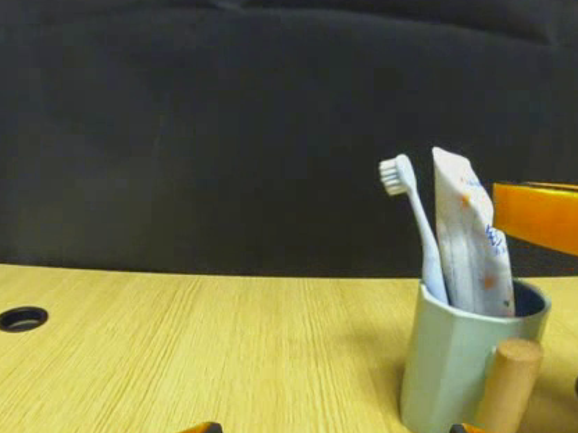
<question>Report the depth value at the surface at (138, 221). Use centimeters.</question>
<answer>Depth: 50.0 centimeters.</answer>
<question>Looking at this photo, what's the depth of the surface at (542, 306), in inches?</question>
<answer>Roughly 8.9 inches.</answer>
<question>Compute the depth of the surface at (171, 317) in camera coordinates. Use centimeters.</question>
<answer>Estimated at 42.1 centimeters.</answer>
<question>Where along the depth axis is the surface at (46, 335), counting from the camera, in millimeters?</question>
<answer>The depth is 368 millimeters.</answer>
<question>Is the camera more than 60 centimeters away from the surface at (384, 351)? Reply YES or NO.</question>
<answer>NO.</answer>
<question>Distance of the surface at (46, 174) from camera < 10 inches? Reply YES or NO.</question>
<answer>NO.</answer>
